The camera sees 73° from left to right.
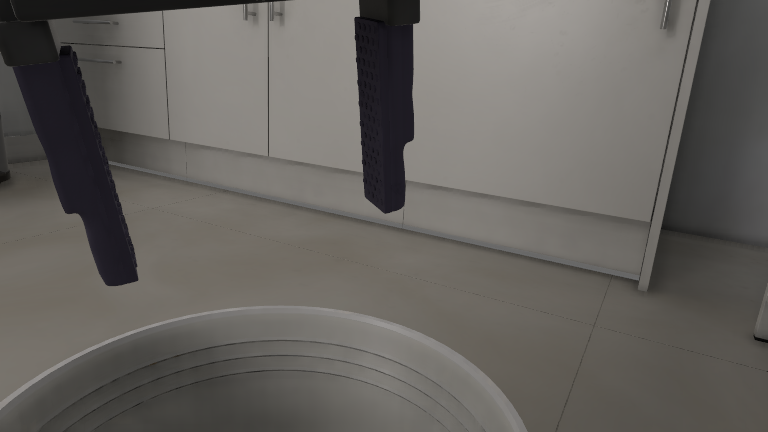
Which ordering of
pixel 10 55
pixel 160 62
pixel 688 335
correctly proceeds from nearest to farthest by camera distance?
1. pixel 10 55
2. pixel 688 335
3. pixel 160 62

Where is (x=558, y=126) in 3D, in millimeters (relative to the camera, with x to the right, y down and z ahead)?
(379, -194, 1134)

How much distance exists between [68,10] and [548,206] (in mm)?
1213

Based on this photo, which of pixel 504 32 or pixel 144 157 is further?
pixel 144 157

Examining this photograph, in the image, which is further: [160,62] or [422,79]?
[160,62]

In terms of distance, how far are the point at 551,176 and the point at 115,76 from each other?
4.939 feet

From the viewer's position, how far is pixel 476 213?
1339 millimetres

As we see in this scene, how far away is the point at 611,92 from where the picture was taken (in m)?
1.069

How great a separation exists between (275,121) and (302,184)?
0.207 metres

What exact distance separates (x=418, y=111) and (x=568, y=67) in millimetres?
361

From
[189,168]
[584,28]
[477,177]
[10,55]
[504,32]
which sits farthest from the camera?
[189,168]

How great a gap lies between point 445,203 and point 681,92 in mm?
589

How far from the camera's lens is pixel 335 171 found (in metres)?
1.524

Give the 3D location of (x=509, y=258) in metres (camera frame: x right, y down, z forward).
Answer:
(0.306, 0.104, 1.271)

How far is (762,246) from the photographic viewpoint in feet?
4.891

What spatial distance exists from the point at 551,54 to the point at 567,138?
7.14 inches

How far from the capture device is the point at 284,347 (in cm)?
39.2

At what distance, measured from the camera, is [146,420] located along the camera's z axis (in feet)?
1.160

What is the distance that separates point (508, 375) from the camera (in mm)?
779

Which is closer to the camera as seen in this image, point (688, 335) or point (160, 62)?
point (688, 335)

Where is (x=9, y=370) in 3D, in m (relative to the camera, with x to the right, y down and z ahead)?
(-0.514, 0.212, 0.717)

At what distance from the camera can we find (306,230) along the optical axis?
4.547ft

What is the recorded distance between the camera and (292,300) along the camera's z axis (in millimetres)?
978
